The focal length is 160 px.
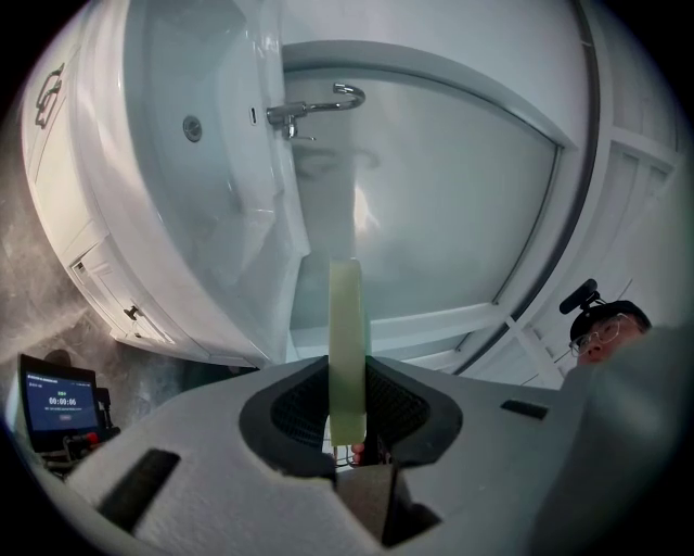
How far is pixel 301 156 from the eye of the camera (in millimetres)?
564

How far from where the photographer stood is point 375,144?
0.561m

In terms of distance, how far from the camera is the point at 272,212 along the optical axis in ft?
1.585

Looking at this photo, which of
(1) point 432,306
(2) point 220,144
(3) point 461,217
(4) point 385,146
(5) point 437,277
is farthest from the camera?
(1) point 432,306

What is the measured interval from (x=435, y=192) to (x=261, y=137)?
771 millimetres

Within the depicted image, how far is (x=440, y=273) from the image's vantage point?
1.064 m

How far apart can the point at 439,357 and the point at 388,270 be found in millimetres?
1880

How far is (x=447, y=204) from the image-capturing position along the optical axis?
75.0 cm

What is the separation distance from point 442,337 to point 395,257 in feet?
3.292

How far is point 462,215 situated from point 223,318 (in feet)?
3.651

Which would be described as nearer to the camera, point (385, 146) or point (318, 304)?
point (385, 146)

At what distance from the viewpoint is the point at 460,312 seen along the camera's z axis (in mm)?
1364

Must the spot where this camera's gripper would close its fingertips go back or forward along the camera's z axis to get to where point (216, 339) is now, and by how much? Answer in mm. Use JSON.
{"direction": "forward", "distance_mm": 132}

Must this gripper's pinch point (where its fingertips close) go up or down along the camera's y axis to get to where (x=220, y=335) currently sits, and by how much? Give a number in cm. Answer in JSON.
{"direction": "down", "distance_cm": 4.7}

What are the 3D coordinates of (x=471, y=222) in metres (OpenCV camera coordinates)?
(0.752, -0.335, 0.825)

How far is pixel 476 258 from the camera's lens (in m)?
1.017

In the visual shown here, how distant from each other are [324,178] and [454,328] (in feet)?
5.005

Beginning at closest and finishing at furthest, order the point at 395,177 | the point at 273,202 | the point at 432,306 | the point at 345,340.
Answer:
the point at 345,340 → the point at 273,202 → the point at 395,177 → the point at 432,306

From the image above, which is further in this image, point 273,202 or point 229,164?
point 273,202

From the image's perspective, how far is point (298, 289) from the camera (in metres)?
1.013

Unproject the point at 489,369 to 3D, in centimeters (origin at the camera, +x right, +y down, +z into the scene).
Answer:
(197.2, 127.8, 165.6)

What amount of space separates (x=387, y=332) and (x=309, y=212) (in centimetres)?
105.7

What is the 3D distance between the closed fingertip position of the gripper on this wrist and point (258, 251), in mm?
377

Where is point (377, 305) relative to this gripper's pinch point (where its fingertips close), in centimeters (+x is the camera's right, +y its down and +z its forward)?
(22.5, 15.9, 109.4)

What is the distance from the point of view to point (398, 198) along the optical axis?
0.718 meters

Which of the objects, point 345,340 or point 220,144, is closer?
point 345,340

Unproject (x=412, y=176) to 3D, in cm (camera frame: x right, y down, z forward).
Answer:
(30.2, -46.5, 65.4)
